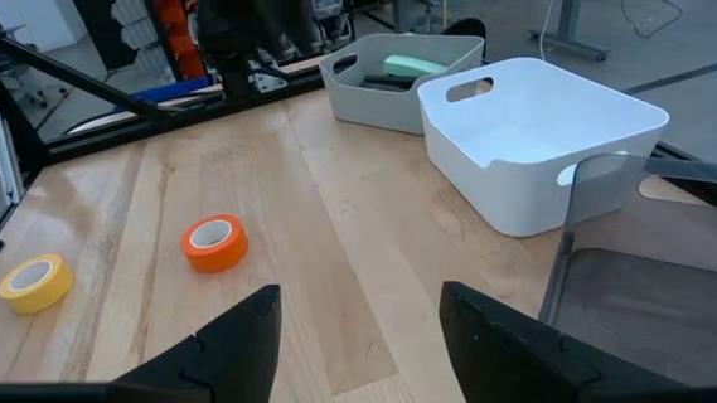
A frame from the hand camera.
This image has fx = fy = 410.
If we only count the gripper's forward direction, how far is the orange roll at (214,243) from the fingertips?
0.259 m
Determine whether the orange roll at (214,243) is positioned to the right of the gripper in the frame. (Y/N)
N
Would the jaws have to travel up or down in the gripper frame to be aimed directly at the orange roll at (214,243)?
down
